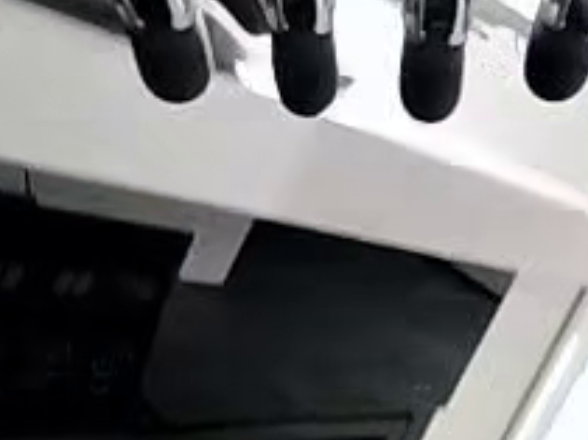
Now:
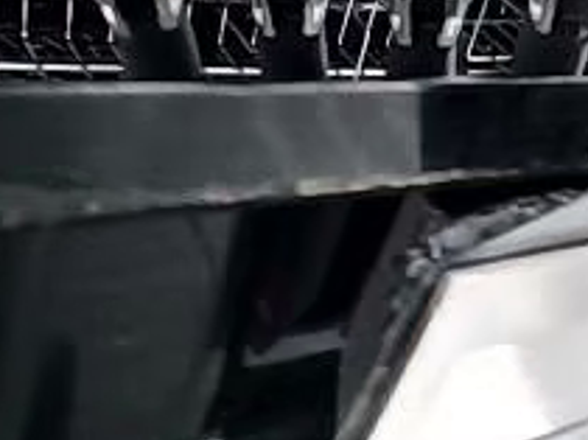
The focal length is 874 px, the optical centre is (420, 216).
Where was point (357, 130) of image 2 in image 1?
moved
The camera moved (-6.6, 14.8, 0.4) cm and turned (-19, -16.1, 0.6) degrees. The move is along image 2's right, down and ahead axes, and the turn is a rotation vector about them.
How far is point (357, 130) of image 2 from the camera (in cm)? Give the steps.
Same point in image 1: it moved, so can't triangulate
Depth by eye ≈ 9.5 cm
